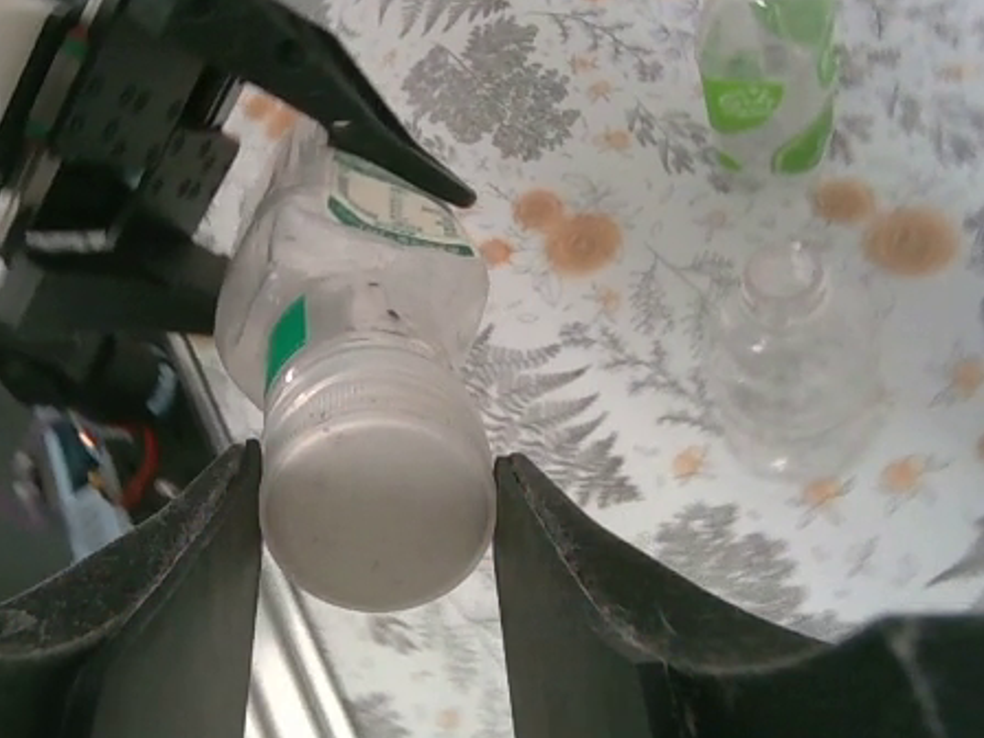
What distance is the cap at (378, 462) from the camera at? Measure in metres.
0.133
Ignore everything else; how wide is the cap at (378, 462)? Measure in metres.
0.036
